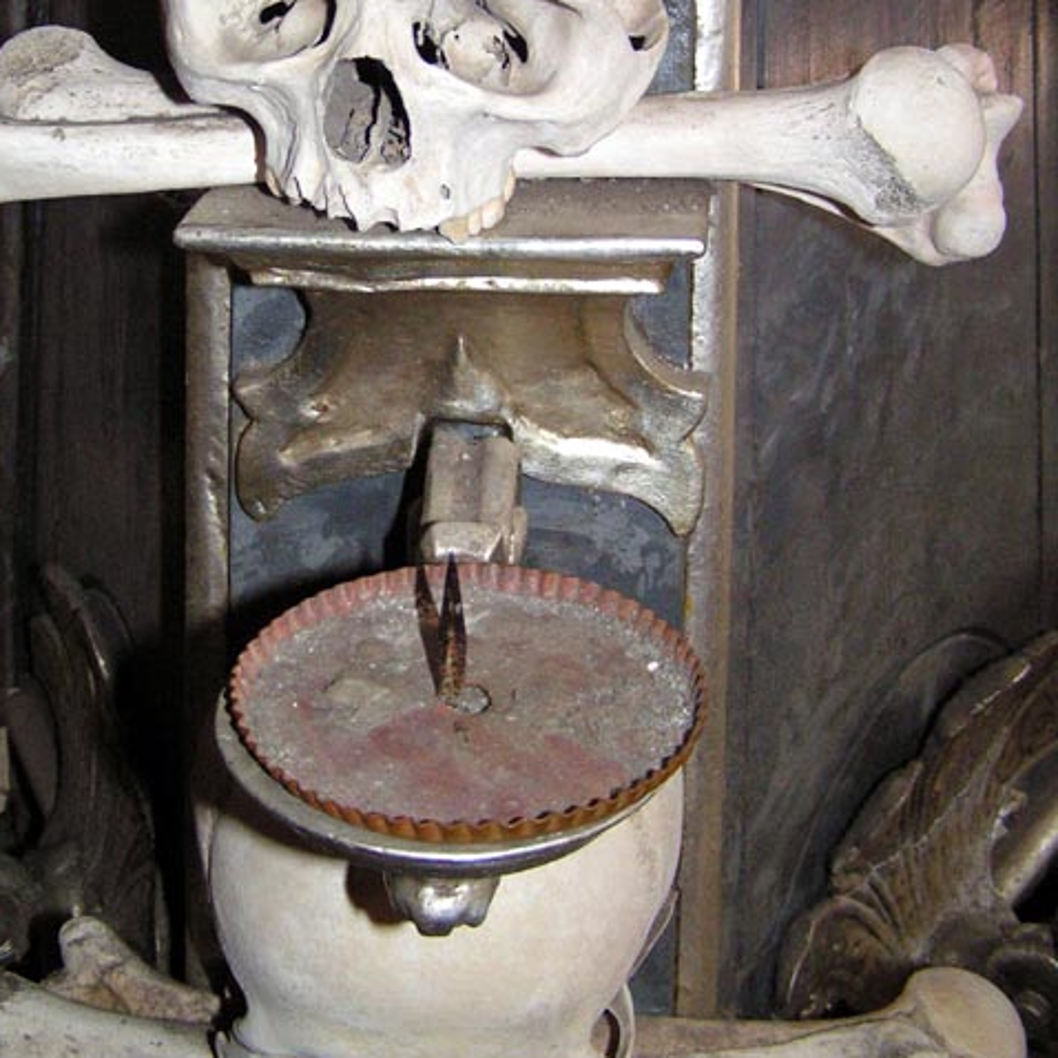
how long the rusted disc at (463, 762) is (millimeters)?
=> 120
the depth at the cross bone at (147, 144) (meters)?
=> 0.825
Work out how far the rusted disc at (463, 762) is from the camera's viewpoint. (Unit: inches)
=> 28.9
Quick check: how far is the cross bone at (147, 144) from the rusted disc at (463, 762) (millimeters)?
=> 203
